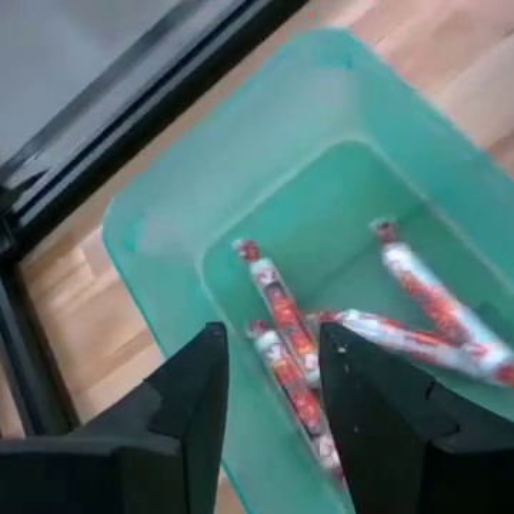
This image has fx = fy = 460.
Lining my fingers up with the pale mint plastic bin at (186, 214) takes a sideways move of 3.3 cm to the left.
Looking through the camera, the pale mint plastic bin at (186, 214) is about 22.9 cm away.
